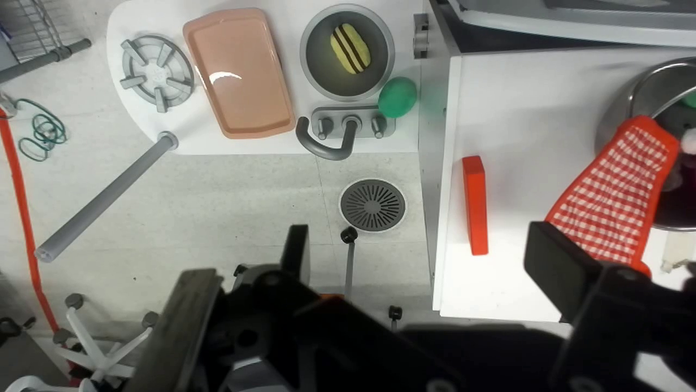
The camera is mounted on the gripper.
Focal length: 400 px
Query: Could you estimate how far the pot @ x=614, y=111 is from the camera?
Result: 12.0 inches
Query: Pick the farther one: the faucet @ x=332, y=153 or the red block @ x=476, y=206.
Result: the faucet
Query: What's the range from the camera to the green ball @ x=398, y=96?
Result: 26.1 inches
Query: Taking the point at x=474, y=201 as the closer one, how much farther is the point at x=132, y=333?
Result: 69.9 inches
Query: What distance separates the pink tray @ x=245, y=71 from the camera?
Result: 27.8 inches
